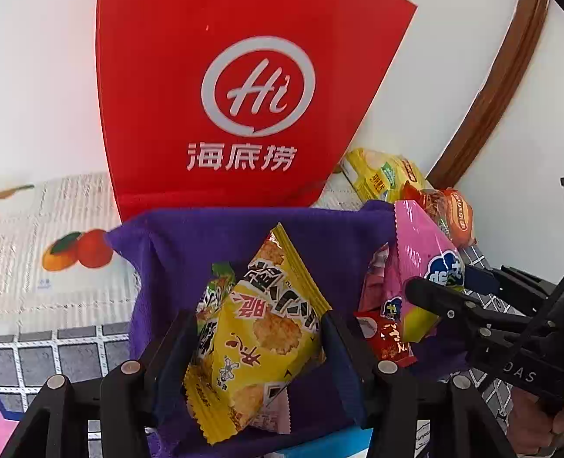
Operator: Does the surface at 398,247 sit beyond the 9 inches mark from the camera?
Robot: No
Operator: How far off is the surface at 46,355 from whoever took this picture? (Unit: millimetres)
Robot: 133 millimetres
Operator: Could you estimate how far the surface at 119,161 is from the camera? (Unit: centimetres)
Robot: 18 centimetres
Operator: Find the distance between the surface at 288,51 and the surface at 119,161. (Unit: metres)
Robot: 0.15 metres
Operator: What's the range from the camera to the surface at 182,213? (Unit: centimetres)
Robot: 23 centimetres
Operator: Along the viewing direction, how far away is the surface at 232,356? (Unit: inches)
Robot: 3 inches
